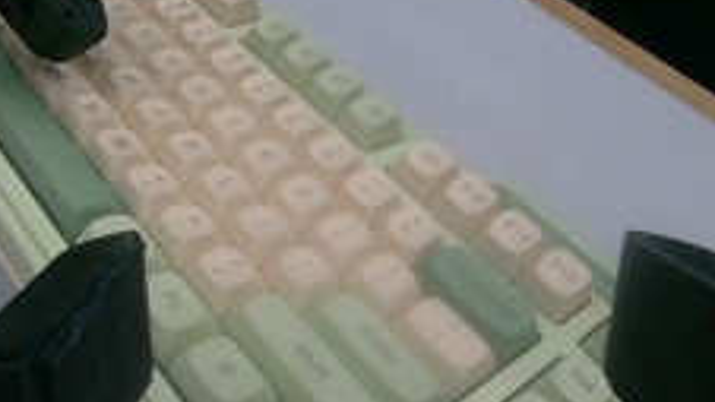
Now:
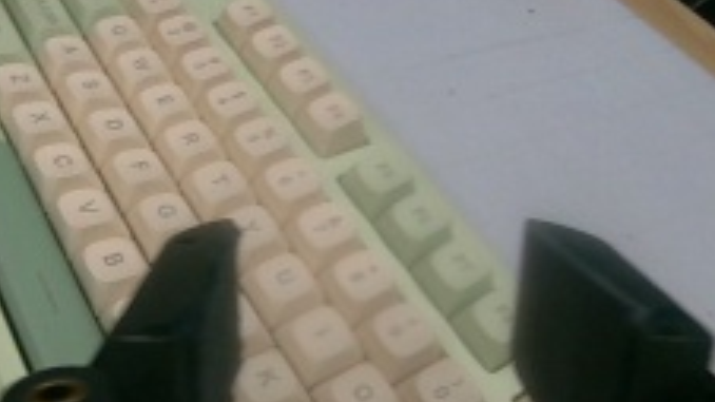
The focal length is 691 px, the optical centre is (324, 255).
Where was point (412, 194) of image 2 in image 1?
[298, 41]
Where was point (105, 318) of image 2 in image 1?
[60, 110]
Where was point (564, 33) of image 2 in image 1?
out of view
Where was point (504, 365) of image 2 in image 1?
[377, 148]
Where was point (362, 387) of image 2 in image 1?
[266, 152]
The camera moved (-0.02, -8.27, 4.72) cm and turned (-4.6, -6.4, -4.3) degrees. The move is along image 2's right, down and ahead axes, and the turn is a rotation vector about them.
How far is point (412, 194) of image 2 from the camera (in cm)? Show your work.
In image 1: (298, 41)
Lens distortion: small
Without the rotation = (298, 41) rotated by (4.6, 6.4, 4.3) degrees = (394, -21)
Disparity in y = -21 - 194 = -215 px
Pixels from centre = -21 - 255 = -276 px
Depth = (focal length * move down - pixels from centre * move ahead) / disparity = (691 * (-8.27) - (-276) * 4.72) / (-215) = (-5714.57 - (-1302.72)) / (-215) = -4411.85 / (-215) = 20.5 cm
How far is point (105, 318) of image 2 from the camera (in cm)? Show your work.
In image 1: (60, 110)
Lens distortion: small
Without the rotation = (60, 110) rotated by (4.6, 6.4, 4.3) degrees = (154, 41)
Disparity in y = 41 - 318 = -277 px
Pixels from centre = 41 - 255 = -214 px
Depth = (focal length * move down - pixels from centre * move ahead) / disparity = (691 * (-8.27) - (-214) * 4.72) / (-277) = (-5714.57 - (-1010.08)) / (-277) = -4704.49 / (-277) = 17.0 cm
